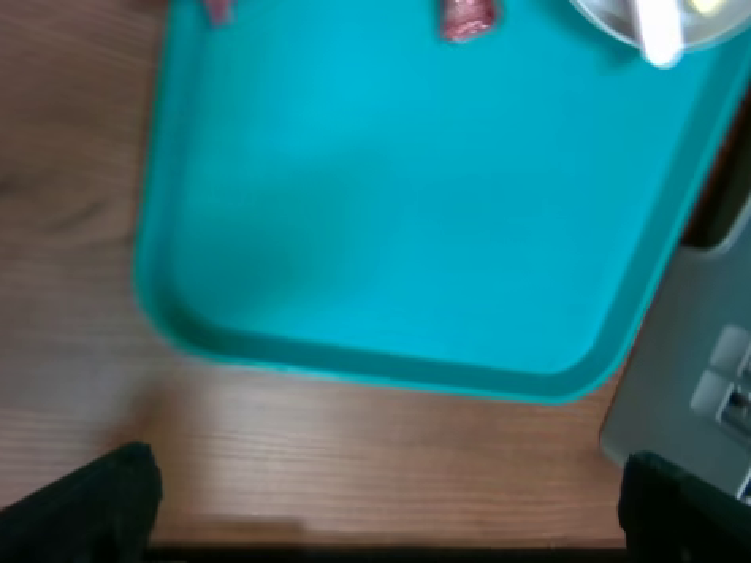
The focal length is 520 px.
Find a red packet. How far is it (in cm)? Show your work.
Pixel: (465, 24)
Endpoints: (442, 21), (496, 21)
Size in pixels = 496 - 442 = 54 px
Actual size ≈ 2.5 cm
Distance = focal length * actual size / size in pixels = 520 * 2.5 / 54 = 24.1 cm
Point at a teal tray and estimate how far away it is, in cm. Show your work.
Pixel: (419, 197)
Endpoints: (444, 391), (462, 45)
Size in pixels = sqrt((462 - 444)^2 + (391 - 45)^2) = 346 px
Actual size ≈ 19.5 cm
Distance = focal length * actual size / size in pixels = 520 * 19.5 / 346 = 29.3 cm
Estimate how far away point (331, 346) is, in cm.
29.7
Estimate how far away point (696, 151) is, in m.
0.315
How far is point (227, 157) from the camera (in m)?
0.247
